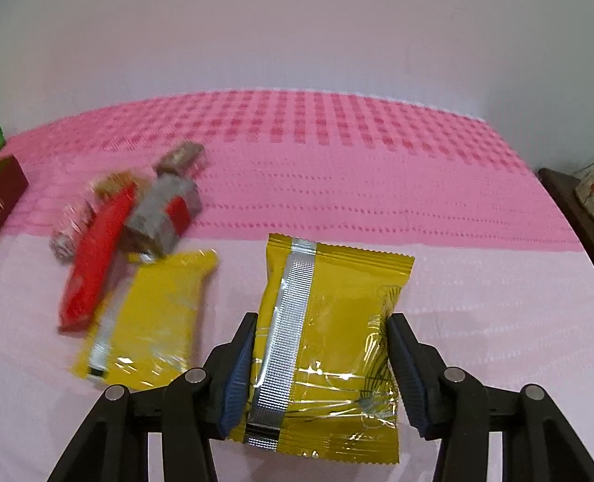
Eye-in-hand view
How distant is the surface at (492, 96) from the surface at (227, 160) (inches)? around 17.8 in
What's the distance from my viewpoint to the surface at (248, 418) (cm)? around 8.3 cm
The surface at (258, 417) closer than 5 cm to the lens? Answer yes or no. no
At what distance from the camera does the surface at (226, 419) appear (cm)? around 6.6 cm
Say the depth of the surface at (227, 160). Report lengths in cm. around 26.4 cm
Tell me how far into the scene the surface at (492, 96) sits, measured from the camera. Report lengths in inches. around 14.5 in
